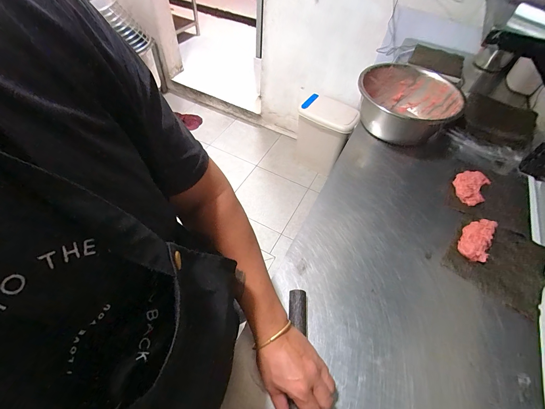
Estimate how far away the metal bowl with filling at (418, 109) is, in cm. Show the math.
Opposite edges: (360, 104), (465, 104)
Real size ≈ 32.6 cm
Apparent size = 465 − 360 = 105 px
Focal length ≈ 260 px
Distance = focal length × real size / apparent size = 260 × 32.6 / 105 = 80.7 cm
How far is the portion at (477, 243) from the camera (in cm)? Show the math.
Opposite edges: (483, 219), (471, 261)
Real size ≈ 9.8 cm
Apparent size = √((483 − 471)² + (261 − 219)²) = 44 px
Distance = focal length × real size / apparent size = 260 × 9.8 / 44 = 57.9 cm
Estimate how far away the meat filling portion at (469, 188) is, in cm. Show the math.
Opposite edges: (452, 183), (490, 183)
Real size ≈ 10.0 cm
Apparent size = 490 − 452 = 38 px
Distance = focal length × real size / apparent size = 260 × 10.0 / 38 = 68.4 cm
